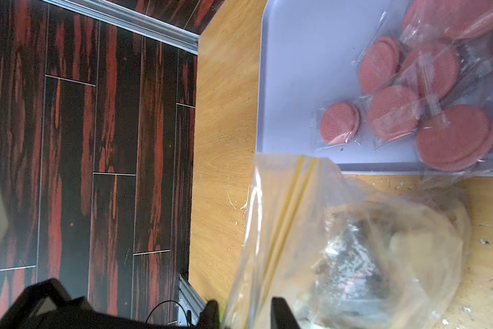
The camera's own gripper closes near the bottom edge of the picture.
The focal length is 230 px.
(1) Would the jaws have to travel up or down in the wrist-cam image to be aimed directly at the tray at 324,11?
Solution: up
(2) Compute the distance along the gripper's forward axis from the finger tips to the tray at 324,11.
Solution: roughly 28.9 centimeters
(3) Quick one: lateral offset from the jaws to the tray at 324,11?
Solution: 10.4 centimeters to the right
